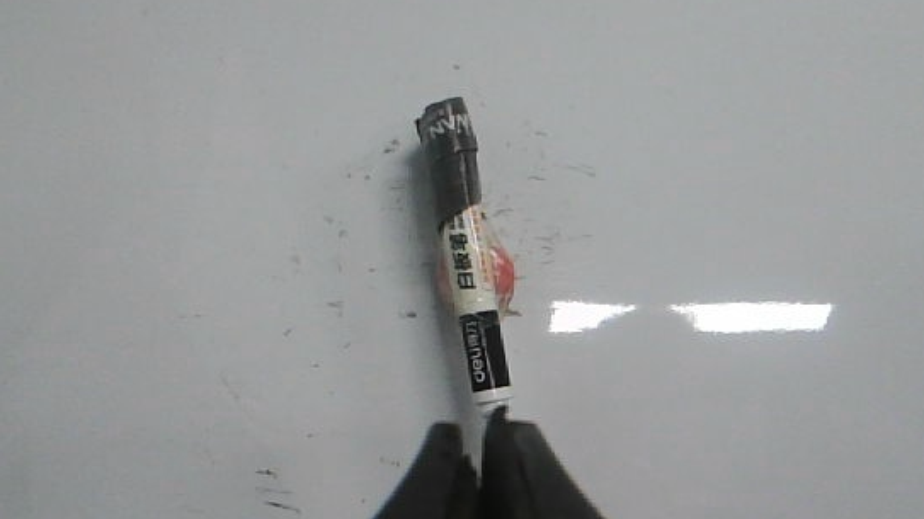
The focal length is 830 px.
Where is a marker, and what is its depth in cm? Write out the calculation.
Pixel: (446, 135)
Opposite edges: (438, 103), (508, 399)
Size in the image = √((508 − 438)² + (399 − 103)²) = 304 px
Physical size ≈ 11.0 cm
Distance = focal length × physical size ÷ size in the image = 830 × 11.0 ÷ 304 = 30.0 cm
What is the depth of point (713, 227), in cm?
32.5
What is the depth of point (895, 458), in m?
0.314
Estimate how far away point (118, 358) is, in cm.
32.2
